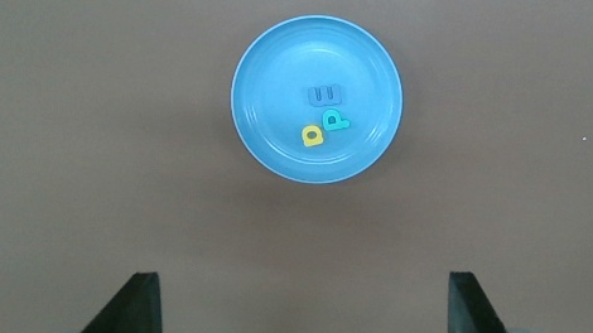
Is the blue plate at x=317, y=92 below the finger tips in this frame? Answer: No.
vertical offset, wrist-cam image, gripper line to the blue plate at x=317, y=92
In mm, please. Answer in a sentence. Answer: In the end effector's frame, the blue plate at x=317, y=92's up/down displacement from the approach line is 31 millimetres up.
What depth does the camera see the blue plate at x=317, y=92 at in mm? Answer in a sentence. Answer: The blue plate at x=317, y=92 sits 586 millimetres from the camera.
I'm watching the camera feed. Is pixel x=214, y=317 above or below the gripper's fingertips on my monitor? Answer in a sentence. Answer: Pixel x=214, y=317 appears below the gripper's fingertips in the 2D image.
